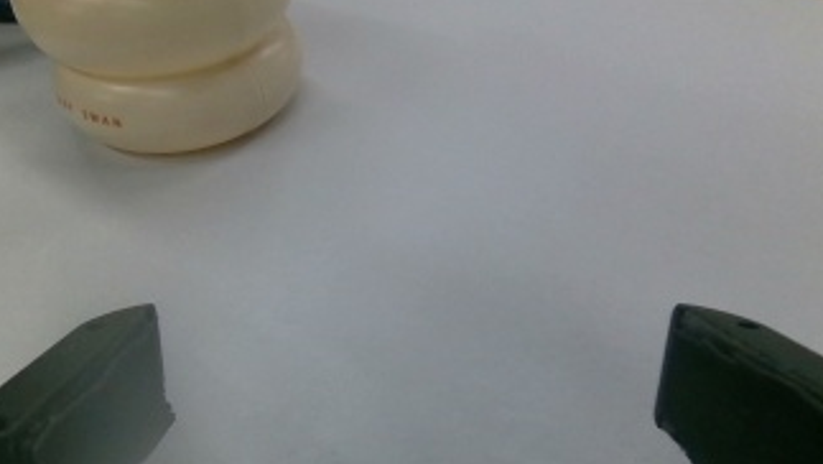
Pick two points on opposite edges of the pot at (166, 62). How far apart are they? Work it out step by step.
Real size ≈ 9.1 cm
Edges: (54, 70), (299, 70)
Size in the image = 299 - 54 = 245 px
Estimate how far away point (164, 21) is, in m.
0.18
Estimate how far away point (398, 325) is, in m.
0.16
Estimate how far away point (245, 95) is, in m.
0.21
